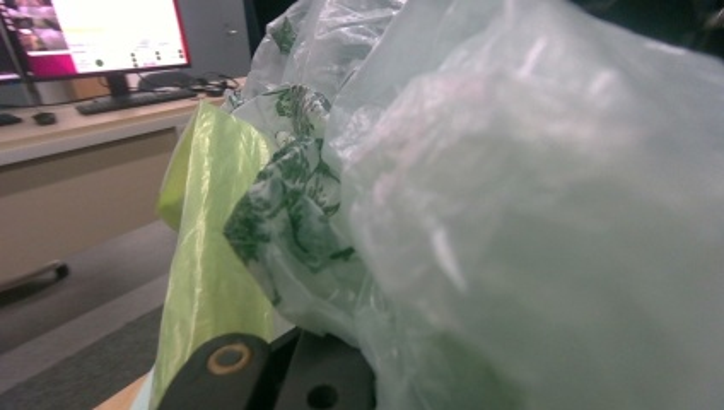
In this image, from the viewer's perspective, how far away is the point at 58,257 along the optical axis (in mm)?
1243

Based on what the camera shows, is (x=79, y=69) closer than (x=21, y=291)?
Yes

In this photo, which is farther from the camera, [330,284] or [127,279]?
[127,279]

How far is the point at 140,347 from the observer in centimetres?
127.5

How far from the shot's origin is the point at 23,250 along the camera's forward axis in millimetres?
1162

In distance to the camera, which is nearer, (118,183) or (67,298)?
(118,183)

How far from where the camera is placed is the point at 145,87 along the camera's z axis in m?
1.75

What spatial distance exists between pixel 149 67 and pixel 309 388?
1905mm

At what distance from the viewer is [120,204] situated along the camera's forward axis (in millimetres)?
1344

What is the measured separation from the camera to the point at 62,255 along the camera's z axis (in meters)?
1.25

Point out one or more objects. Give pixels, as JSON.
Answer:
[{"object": "film", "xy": [478, 212]}]

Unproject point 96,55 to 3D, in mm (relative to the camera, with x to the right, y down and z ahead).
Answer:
(-1048, -590, 1447)

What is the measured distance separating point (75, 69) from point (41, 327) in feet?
3.24

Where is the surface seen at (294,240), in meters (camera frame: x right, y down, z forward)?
(-0.014, 0.007, 0.076)

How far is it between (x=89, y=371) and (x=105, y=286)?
50.0 centimetres

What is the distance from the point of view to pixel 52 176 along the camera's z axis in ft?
3.81

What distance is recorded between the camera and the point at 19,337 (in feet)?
4.40

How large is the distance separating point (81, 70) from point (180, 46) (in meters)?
0.41
